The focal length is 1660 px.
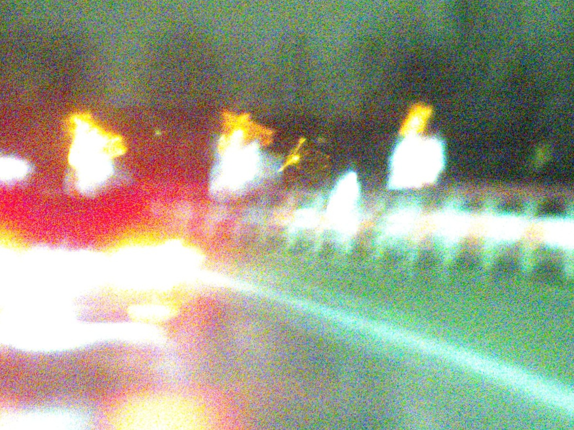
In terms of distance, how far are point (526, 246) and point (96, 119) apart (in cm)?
2063

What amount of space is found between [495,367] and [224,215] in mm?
19615

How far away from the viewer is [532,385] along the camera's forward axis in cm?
1272

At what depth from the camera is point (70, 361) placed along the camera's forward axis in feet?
35.1

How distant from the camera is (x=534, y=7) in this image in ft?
81.8

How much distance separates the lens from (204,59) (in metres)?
32.6

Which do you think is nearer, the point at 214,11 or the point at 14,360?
the point at 14,360

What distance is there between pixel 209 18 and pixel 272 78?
1.70 meters

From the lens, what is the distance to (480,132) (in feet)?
82.1

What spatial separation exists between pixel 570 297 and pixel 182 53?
14089 mm

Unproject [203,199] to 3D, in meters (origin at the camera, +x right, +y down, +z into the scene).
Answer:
(-1.63, -0.30, 32.69)

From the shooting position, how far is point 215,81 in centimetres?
3266

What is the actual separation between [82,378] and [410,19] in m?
15.4

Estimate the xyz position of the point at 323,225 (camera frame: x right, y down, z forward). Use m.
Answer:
(0.61, 0.19, 28.19)

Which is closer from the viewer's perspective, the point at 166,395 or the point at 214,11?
the point at 166,395

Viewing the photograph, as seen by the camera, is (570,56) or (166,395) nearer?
(166,395)

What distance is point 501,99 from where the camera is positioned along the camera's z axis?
25223 millimetres

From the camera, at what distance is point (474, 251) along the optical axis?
2244 centimetres

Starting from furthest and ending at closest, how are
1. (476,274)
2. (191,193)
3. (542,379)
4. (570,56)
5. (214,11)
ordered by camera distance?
(191,193), (214,11), (476,274), (570,56), (542,379)

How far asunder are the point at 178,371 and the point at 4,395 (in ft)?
3.65

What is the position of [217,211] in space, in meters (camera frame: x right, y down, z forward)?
(-1.36, -0.07, 32.77)

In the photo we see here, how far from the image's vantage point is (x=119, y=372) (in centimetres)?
1075

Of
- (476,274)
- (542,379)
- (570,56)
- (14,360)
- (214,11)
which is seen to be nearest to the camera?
(14,360)
